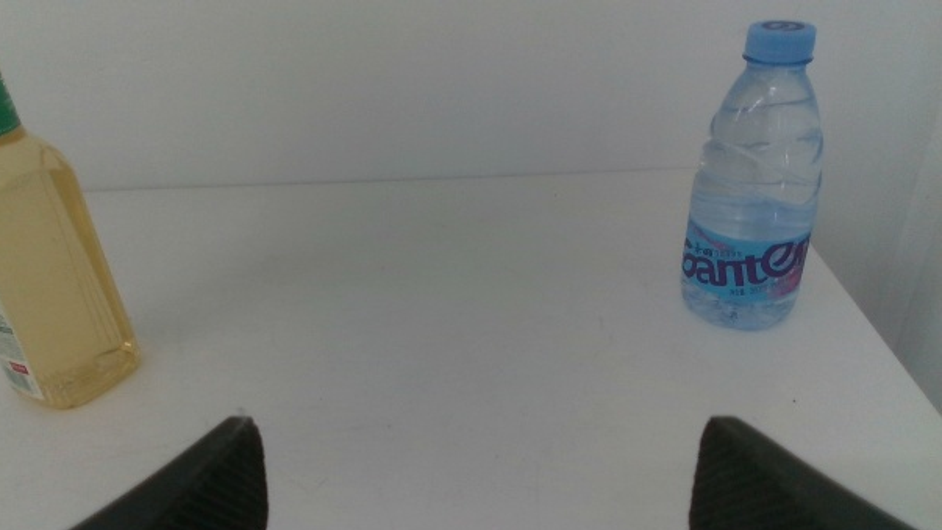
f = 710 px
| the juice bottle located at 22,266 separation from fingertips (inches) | 12.0 |
